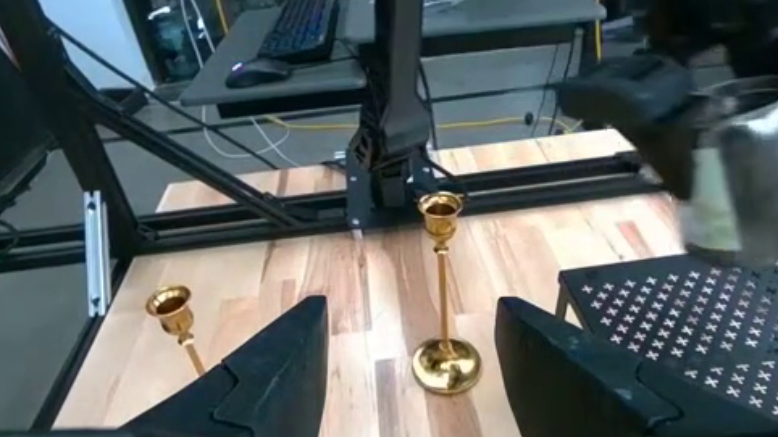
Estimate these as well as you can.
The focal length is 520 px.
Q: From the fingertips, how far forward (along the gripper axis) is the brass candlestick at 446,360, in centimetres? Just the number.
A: 33.0
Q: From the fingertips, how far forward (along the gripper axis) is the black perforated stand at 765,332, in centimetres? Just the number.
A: 19.2
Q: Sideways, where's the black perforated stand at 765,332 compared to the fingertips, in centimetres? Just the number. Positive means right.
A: 24.3
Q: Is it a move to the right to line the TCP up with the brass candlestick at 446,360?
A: Yes.
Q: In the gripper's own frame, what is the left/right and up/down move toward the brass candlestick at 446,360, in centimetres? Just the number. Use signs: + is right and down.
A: (6.0, 24.2)
